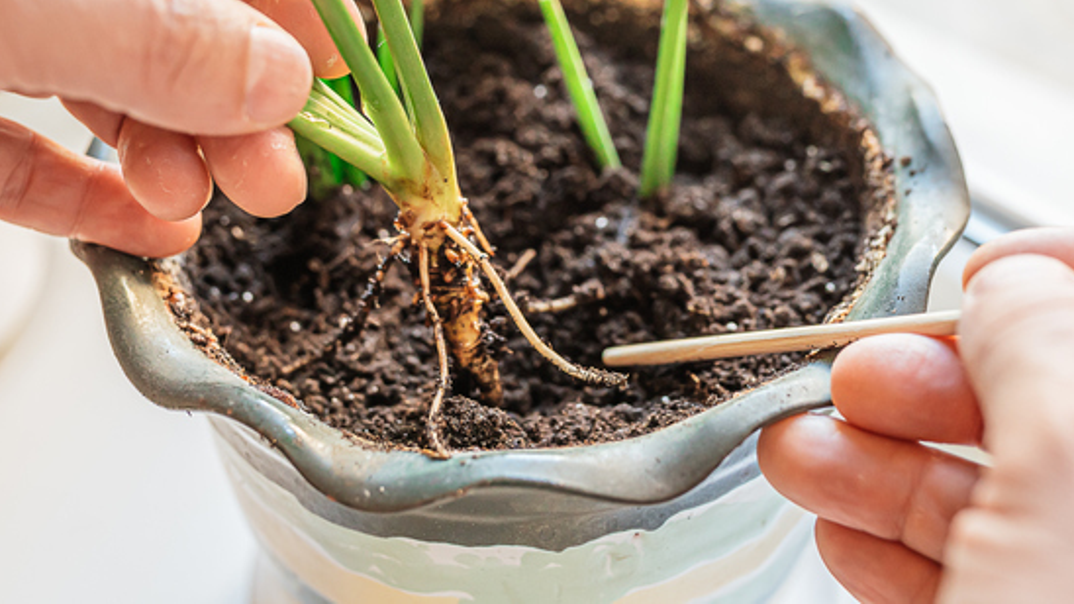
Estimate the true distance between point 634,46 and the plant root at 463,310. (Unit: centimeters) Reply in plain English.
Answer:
Approximately 12.4 centimetres.
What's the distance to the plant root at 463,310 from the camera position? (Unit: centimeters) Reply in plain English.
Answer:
Roughly 27.0 centimetres from the viewpoint.
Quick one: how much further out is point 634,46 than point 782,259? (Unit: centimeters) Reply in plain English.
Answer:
Roughly 7.4 centimetres.
